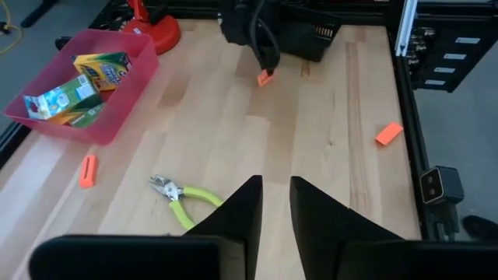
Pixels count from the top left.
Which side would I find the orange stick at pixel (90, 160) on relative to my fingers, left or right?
Hmm, left.

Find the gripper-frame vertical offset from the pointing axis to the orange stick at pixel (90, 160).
It's 12.7 cm down in the gripper's frame.

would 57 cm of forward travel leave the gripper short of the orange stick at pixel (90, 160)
No

